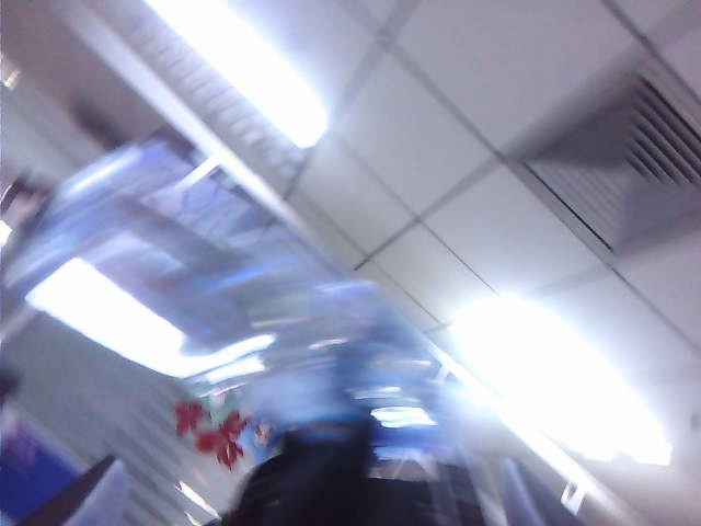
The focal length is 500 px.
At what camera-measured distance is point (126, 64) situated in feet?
7.688

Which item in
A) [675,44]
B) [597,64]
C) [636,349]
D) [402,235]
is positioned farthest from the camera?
[402,235]

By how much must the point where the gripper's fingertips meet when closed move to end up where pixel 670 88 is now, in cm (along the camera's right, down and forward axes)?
(75.8, -46.2, 110.5)

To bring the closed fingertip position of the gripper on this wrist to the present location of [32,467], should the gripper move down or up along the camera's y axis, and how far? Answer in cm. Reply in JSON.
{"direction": "down", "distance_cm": 57.2}

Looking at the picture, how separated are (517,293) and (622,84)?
1010 millimetres

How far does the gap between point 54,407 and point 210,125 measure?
1429 millimetres

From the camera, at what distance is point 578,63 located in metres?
1.283

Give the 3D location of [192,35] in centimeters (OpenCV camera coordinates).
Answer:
(-68.6, -93.6, 204.7)

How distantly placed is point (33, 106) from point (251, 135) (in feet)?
2.831

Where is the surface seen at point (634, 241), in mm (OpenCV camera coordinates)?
(872, -72, 1587)

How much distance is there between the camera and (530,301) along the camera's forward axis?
208.0 cm

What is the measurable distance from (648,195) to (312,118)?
1230 mm

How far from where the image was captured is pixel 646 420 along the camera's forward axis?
2.205 meters

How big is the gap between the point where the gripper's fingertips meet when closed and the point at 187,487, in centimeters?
189.5

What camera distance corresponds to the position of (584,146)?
1.447 metres

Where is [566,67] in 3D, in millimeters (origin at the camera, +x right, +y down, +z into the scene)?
(542, -516, 1309)

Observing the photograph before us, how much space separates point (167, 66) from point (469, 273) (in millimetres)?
1660

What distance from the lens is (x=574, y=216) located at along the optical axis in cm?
165.0

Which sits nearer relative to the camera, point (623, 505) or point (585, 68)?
point (585, 68)

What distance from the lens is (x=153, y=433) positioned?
5.769 feet

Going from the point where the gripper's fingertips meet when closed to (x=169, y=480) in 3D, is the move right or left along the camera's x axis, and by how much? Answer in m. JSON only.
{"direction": "left", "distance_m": 0.648}

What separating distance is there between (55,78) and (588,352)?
10.490ft

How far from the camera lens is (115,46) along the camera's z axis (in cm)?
235.2

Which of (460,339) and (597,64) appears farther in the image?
(460,339)

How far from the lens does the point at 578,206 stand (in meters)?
1.612

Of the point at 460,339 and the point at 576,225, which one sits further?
the point at 460,339

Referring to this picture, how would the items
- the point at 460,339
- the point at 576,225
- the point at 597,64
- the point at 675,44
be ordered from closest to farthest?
the point at 675,44 < the point at 597,64 < the point at 576,225 < the point at 460,339
